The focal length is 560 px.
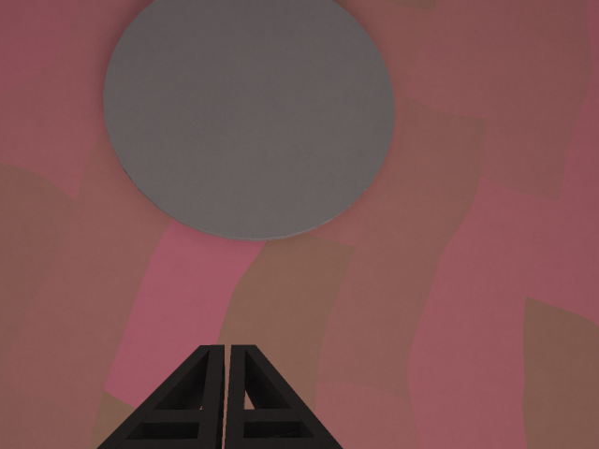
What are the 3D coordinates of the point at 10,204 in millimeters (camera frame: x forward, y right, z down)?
(171, -91, -6)

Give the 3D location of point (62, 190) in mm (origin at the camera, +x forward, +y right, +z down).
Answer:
(175, -76, -11)

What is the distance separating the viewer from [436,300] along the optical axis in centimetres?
18.5

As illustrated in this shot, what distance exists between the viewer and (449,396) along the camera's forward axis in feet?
0.58

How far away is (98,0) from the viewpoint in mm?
194

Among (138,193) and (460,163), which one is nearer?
(138,193)

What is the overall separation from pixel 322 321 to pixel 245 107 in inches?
2.97

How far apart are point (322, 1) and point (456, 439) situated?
0.15 m

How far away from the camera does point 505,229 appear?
0.640 ft

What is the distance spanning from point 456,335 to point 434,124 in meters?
0.07

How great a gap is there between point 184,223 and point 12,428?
7.7 centimetres

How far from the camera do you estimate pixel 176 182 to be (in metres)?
0.18

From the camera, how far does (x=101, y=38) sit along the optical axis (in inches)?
7.49

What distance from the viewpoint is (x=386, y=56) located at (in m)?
0.21

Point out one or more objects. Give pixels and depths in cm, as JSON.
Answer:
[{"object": "coaster", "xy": [249, 113], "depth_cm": 18.7}]

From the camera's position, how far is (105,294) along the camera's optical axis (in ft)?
0.55
